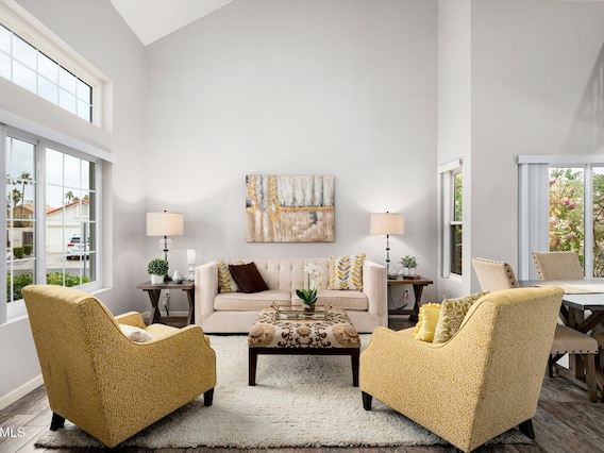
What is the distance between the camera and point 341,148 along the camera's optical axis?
16.9 feet

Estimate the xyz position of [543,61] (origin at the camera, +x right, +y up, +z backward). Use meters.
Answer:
(2.72, 1.86, -4.38)

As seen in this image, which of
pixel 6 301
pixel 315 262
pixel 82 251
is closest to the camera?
pixel 6 301

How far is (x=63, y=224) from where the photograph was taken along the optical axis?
341 centimetres

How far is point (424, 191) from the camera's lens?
519 centimetres

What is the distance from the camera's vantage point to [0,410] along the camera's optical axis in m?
2.41

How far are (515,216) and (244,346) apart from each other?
3.28 m

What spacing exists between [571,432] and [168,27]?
5.67 meters

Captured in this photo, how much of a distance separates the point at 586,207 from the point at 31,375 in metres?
5.71

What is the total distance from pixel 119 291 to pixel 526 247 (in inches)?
182

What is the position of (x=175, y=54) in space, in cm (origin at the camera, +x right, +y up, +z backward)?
(-169, 230, -505)

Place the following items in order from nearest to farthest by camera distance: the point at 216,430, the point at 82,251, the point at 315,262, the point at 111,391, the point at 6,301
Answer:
1. the point at 111,391
2. the point at 216,430
3. the point at 6,301
4. the point at 82,251
5. the point at 315,262

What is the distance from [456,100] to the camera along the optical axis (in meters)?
4.64

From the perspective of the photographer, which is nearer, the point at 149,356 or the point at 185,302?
the point at 149,356

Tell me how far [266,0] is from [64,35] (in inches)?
113

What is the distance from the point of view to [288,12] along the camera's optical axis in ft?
16.8

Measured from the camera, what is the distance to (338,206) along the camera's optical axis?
16.8 ft

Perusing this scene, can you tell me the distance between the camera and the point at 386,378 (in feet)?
7.18

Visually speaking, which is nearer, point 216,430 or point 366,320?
point 216,430

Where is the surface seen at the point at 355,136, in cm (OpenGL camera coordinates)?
(72, 121, -516)

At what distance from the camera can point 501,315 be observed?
5.51 feet

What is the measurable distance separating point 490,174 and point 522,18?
1.80 meters

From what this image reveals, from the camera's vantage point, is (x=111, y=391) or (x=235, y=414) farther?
(x=235, y=414)
